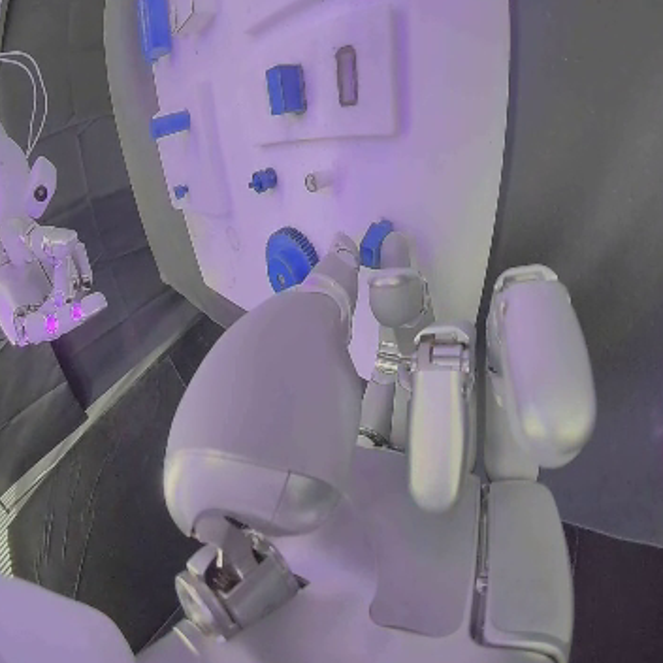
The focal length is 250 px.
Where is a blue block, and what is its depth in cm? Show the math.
Pixel: (285, 83)
Edges: (283, 64), (288, 111)
Apparent span = √((288 - 283)² + (111 - 64)²) = 47 px
Physical span ≈ 2.2 cm
Depth = focal length · physical span / apparent span = 250 · 2.2 / 47 = 11.7 cm
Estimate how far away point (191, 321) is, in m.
1.345
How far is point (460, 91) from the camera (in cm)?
9.2
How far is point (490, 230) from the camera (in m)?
0.111
